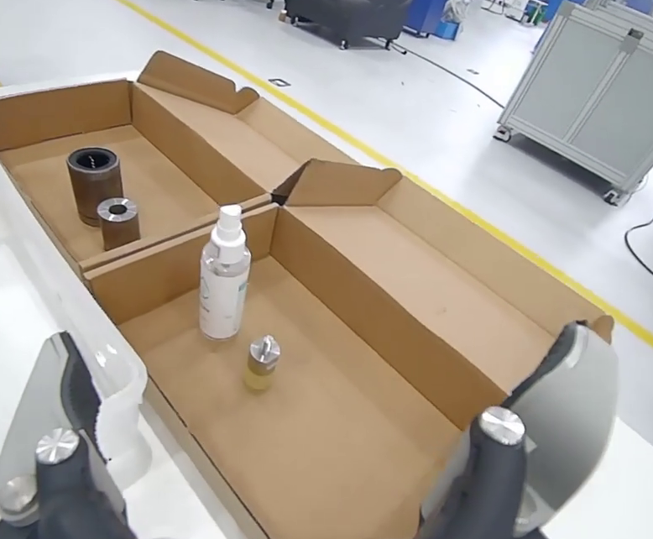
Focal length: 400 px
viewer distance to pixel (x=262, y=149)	24 in
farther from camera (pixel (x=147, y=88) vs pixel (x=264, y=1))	Pixel (x=264, y=1)
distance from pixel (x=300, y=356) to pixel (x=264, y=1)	177 in
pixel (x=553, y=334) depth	19 in
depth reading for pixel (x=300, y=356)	15 in
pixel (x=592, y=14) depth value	87 in
